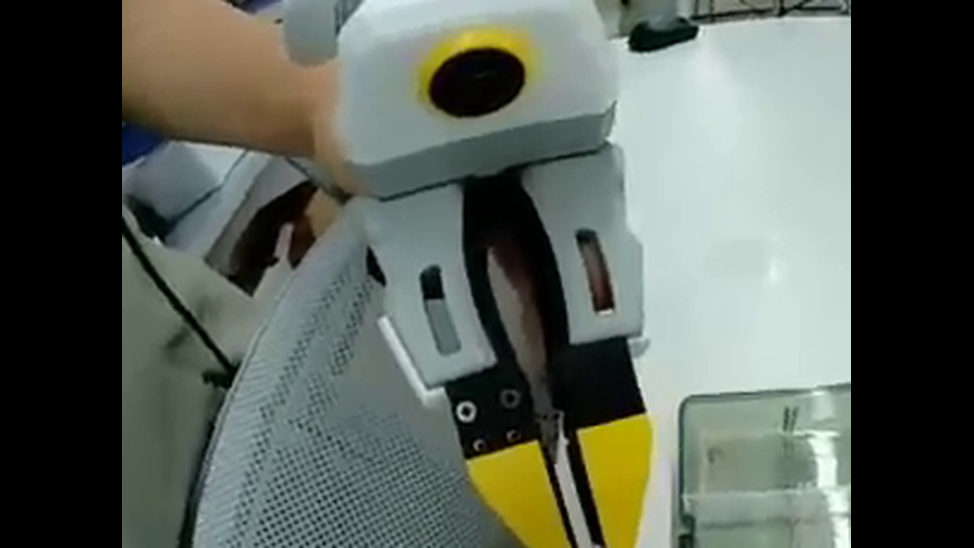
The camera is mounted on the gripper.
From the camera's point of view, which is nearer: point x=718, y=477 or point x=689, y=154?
Point x=718, y=477, it seems.
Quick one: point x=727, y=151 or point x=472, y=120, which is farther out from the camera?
Point x=727, y=151 is farther.
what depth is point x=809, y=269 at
Maybe 297 mm.
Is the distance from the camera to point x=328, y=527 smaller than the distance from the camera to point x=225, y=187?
Yes.
